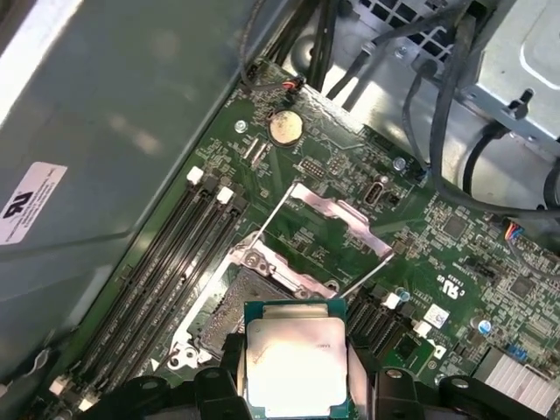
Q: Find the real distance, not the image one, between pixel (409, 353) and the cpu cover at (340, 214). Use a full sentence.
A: As the crow flies, pixel (409, 353) to the cpu cover at (340, 214) is 9 centimetres.
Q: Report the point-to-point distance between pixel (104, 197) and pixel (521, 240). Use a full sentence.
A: The Euclidean distance from pixel (104, 197) to pixel (521, 240) measures 24 centimetres.
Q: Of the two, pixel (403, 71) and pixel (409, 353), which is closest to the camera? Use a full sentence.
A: Comparing pixel (403, 71) with pixel (409, 353), the nearer to the camera is pixel (409, 353).
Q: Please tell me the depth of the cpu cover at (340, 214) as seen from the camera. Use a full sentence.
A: Relative to the camera, the cpu cover at (340, 214) sits at a depth of 22 centimetres.
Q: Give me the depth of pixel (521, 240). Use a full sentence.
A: From the viewpoint of this photo, pixel (521, 240) is 22 centimetres away.
